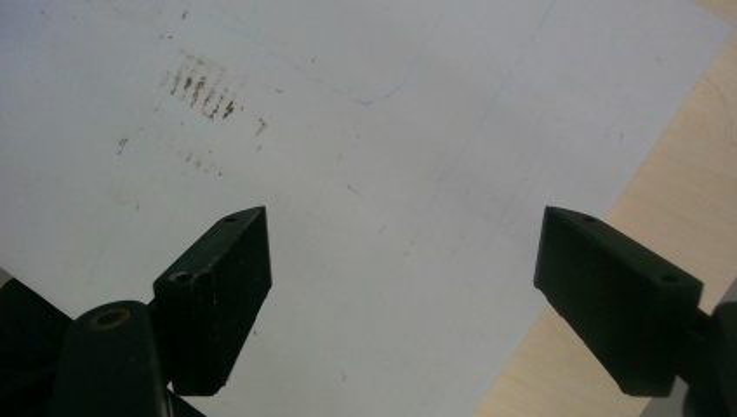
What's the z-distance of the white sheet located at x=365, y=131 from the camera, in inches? Approximately 12.4 in.
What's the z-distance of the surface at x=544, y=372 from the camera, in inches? Approximately 12.4 in.
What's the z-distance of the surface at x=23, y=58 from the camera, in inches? Approximately 13.7 in.
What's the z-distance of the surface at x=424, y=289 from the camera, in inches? Approximately 12.2 in.
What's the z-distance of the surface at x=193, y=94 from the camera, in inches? Approximately 13.0 in.
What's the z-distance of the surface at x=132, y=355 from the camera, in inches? Approximately 2.2 in.
